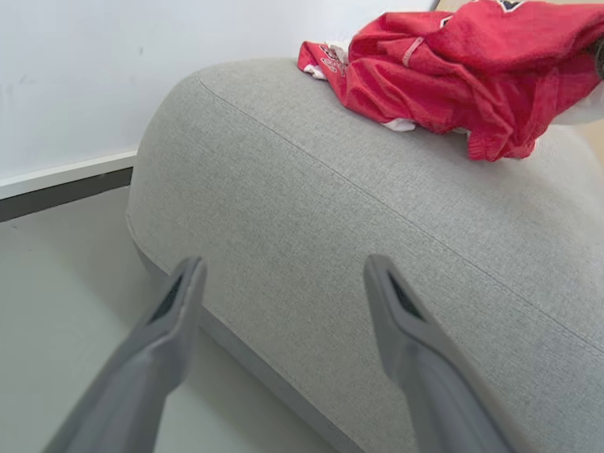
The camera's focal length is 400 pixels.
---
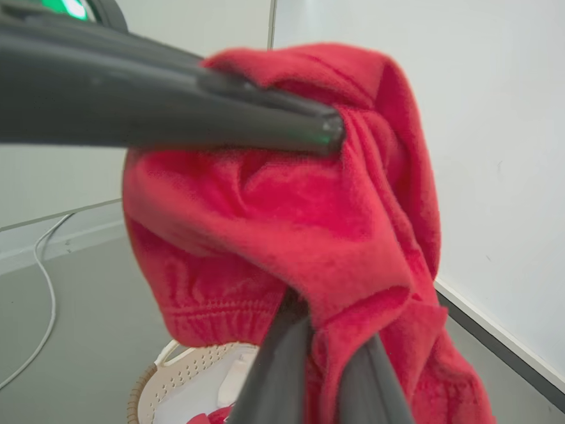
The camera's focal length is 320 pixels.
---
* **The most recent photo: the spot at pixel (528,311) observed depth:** 47.2 centimetres
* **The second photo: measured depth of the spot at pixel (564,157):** 40.0 centimetres
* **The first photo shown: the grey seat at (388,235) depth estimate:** 33.5 centimetres
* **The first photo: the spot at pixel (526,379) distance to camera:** 30.5 centimetres
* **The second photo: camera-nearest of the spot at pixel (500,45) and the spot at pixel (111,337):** the spot at pixel (500,45)
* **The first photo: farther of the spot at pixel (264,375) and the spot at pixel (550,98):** the spot at pixel (264,375)
